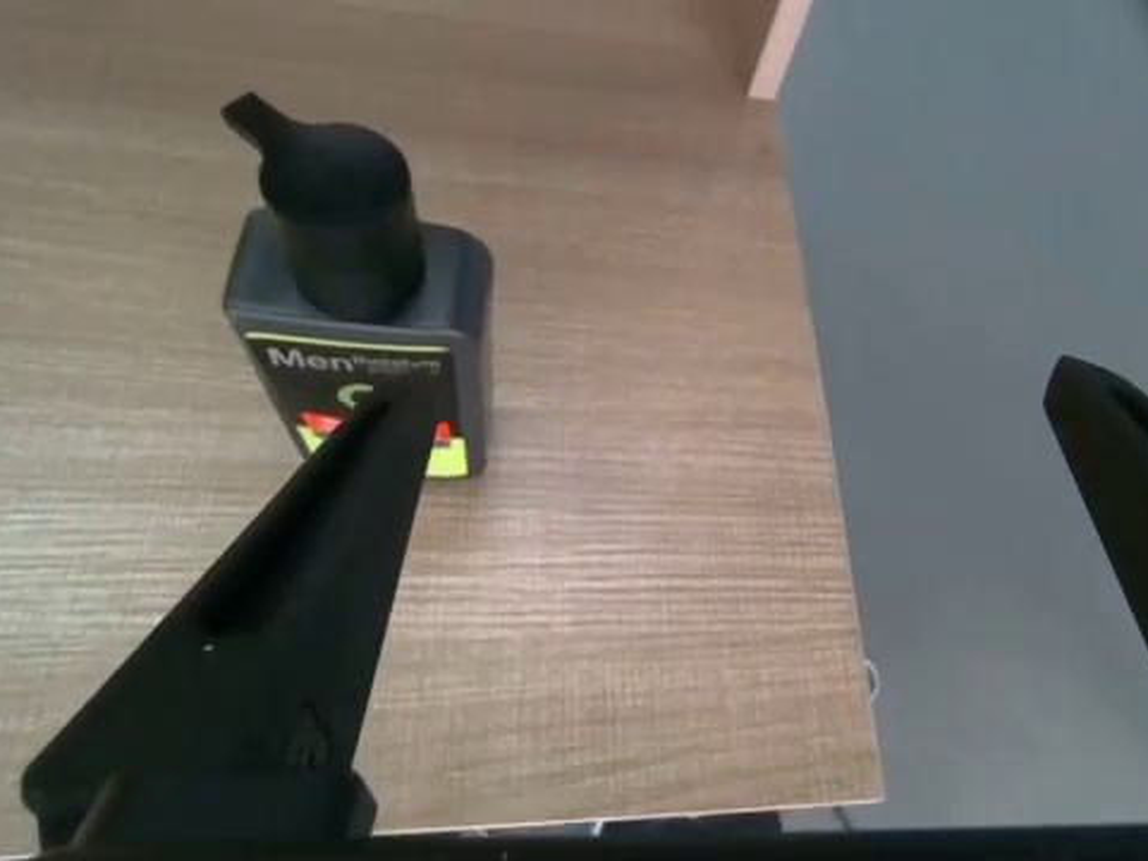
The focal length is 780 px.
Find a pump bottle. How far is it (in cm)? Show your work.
Position in the image: (357, 302)
Edge pixels: (226, 285), (491, 285)
Size in pixels = 491 - 226 = 265 px
Real size ~ 6.2 cm
Distance = focal length * real size / size in pixels = 780 * 6.2 / 265 = 18.2 cm
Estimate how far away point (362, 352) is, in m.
0.19
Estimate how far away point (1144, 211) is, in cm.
141.3
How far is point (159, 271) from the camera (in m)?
0.30
